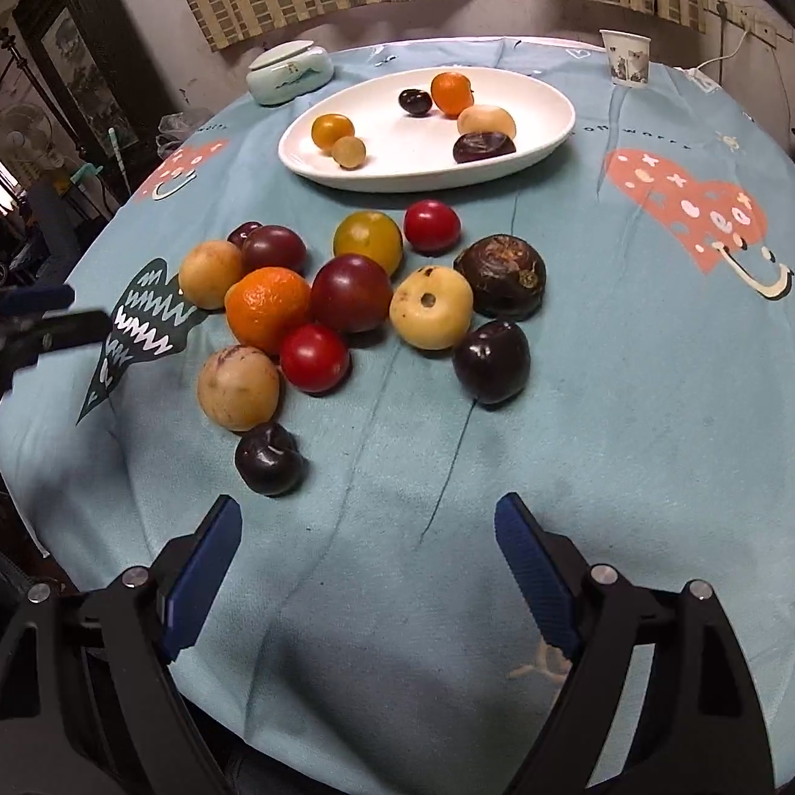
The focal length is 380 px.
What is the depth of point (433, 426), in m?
0.16
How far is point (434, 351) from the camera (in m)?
0.17
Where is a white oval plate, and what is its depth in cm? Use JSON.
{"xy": [411, 153], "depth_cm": 25.2}
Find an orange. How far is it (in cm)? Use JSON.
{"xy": [268, 302], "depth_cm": 16.9}
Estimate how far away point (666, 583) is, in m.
0.10
